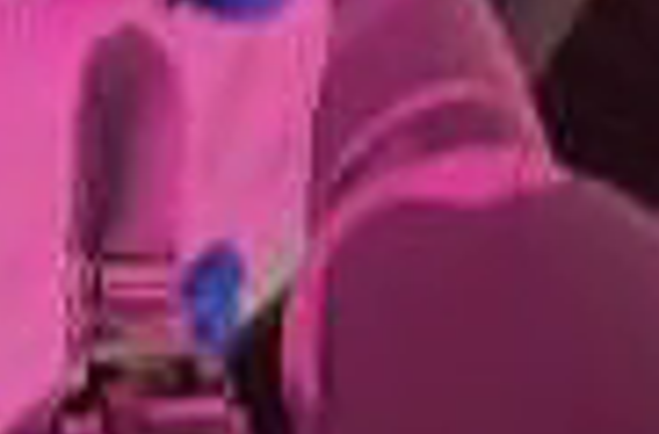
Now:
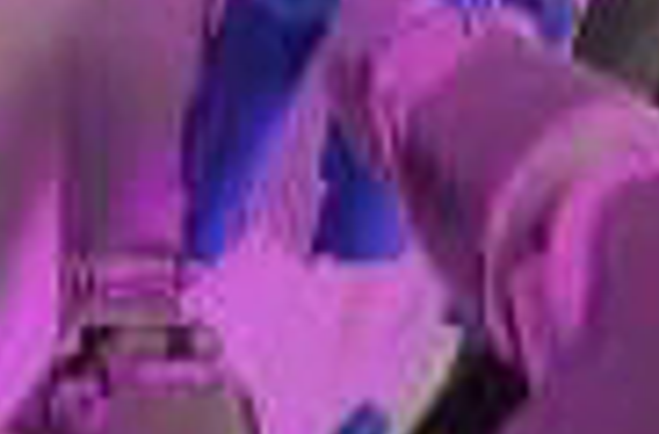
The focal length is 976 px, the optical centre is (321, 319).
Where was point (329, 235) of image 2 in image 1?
out of view
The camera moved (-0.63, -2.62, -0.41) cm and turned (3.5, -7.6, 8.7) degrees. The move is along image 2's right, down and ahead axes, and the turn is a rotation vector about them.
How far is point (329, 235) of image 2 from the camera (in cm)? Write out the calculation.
Match in image 1: out of view, so can't triangulate
Depth ≈ 19.0 cm
